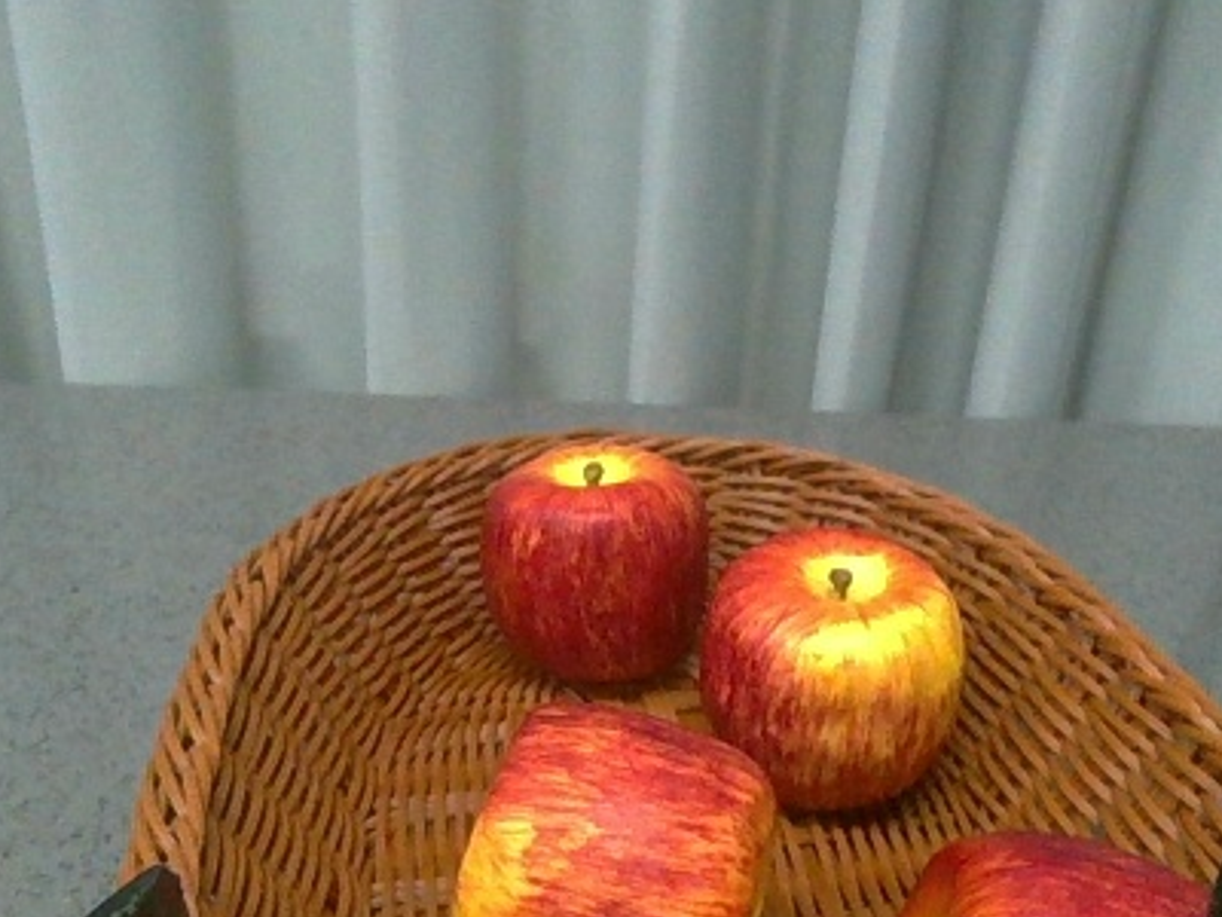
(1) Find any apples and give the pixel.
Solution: 832,664
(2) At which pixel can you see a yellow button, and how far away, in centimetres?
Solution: not found
